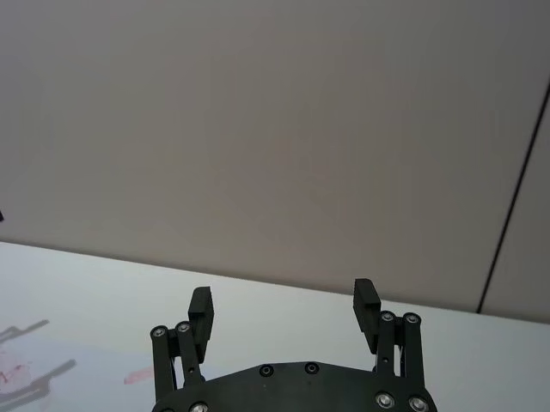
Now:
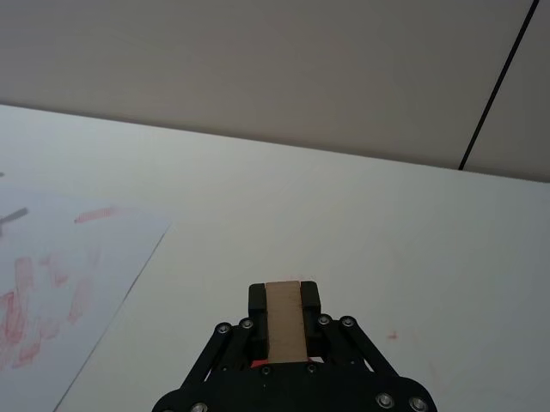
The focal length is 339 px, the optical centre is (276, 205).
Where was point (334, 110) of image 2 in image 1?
[362, 260]
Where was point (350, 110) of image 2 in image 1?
[375, 260]
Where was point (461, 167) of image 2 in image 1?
[478, 311]
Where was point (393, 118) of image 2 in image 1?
[414, 267]
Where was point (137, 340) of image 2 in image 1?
out of view
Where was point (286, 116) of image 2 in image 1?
[318, 264]
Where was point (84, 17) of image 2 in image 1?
[147, 181]
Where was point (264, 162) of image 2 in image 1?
[300, 308]
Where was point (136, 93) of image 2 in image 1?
[179, 241]
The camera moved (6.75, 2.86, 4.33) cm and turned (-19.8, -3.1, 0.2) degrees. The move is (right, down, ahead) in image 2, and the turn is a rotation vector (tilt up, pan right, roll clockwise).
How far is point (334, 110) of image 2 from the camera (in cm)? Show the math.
Same point in image 1: (362, 260)
Lens distortion: small
With the camera's turn undone = (362, 260) rotated by (19.8, 3.1, -0.2) degrees = (382, 141)
Shift in x = 382 - 334 = 48 px
Pixels from centre = 382 - 276 = 106 px
Depth = (focal length × move right - pixels from centre × move ahead) / shift = (339 × 6.75 - 106 × 4.33) / 48 = (2288.25 - 458.98) / 48 = 1829.27 / 48 = 38.1 cm
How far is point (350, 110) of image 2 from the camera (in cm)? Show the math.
Same point in image 1: (375, 260)
Lens distortion: small
With the camera's turn undone = (375, 260) rotated by (19.8, 3.1, -0.2) degrees = (396, 141)
Shift in x = 396 - 350 = 46 px
Pixels from centre = 396 - 276 = 120 px
Depth = (focal length × move right - pixels from centre × move ahead) / shift = (339 × 6.75 - 120 × 4.33) / 46 = (2288.25 - 519.6) / 46 = 1768.65 / 46 = 38.4 cm
